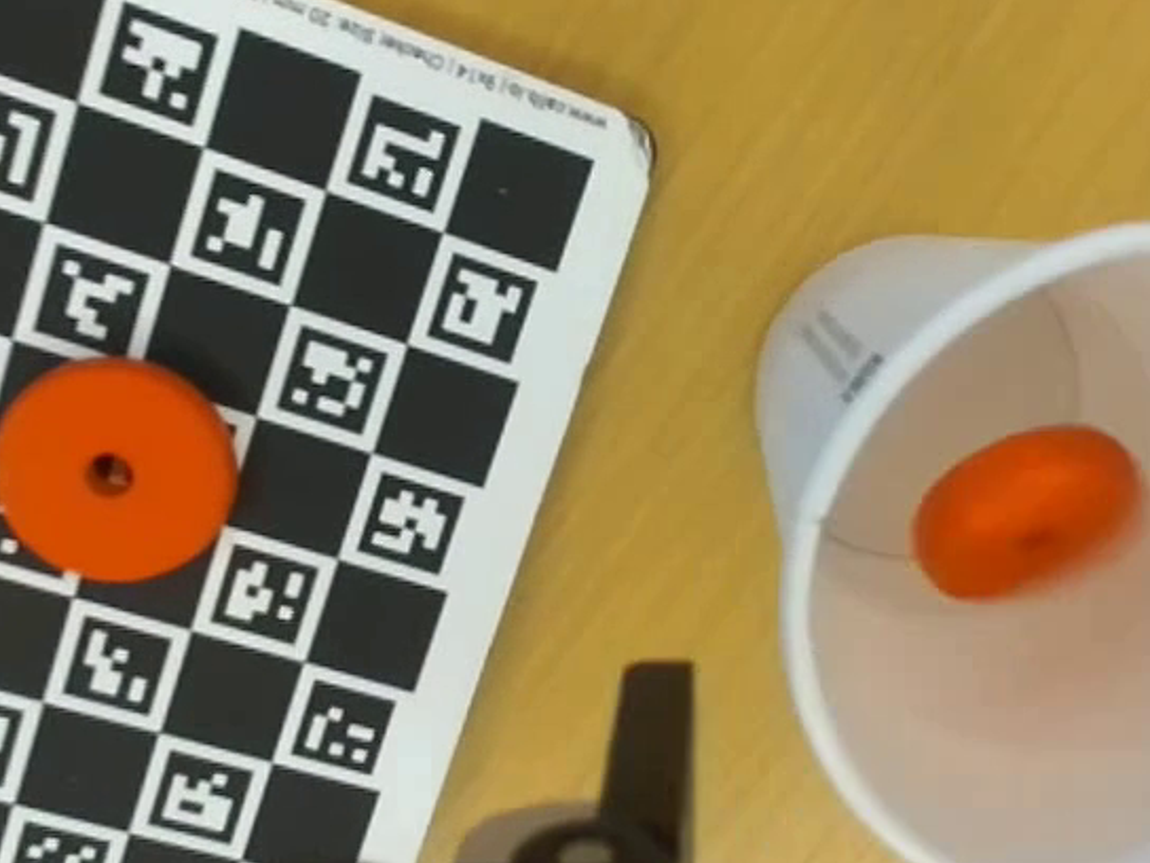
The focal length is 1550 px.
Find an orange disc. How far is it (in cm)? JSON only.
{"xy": [144, 445], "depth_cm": 25.1}
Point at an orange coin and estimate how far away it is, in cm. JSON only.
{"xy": [1026, 515], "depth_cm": 27.4}
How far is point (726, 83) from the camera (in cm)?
26.8
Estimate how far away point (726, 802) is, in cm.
31.2
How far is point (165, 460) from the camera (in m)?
0.252
